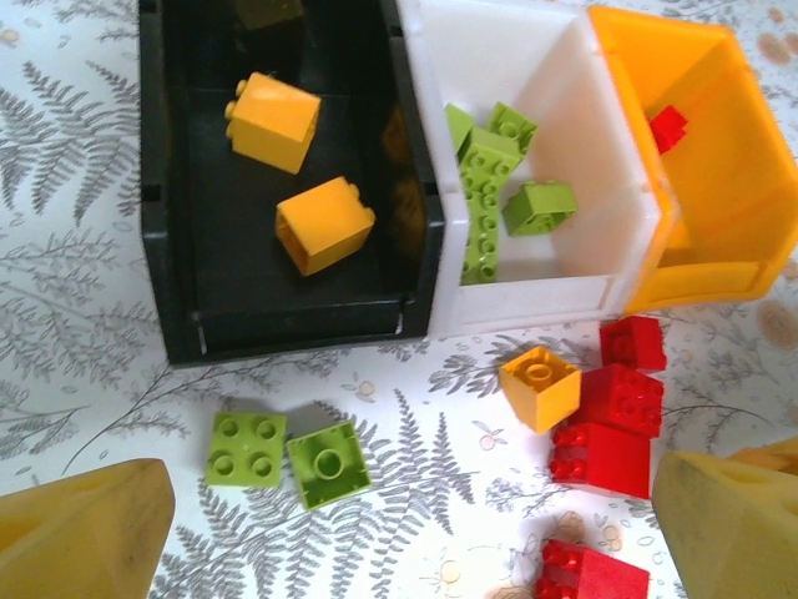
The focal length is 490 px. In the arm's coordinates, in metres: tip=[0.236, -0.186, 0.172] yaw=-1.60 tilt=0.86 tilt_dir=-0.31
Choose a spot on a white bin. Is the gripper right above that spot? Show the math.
White bin: at (572, 150)
Going straight down, the gripper lands at: (317, 483)
Error right in the image: about 0.142 m
Error up in the image: about 0.187 m
Image right, in the arm's axes = (cos(yaw), sin(yaw)) = (cos(-1.60), sin(-1.60)) = (-0.029, -1.000)
Image up, in the arm's axes = (-sin(yaw), cos(yaw)) = (1.000, -0.029)
Move = error right * image right + error up * image up = 0.142 * (-0.029, -1.000) + 0.187 * (1.000, -0.029) = (0.183, -0.147) m
New position = tip + move = (0.236, -0.186) + (0.183, -0.147) = (0.419, -0.333) m
Distance to move = sqrt(0.183^2 + (-0.147)^2) = 0.235 m
Lined up (within 0.02 m)? 0.235 >= 0.02, so no
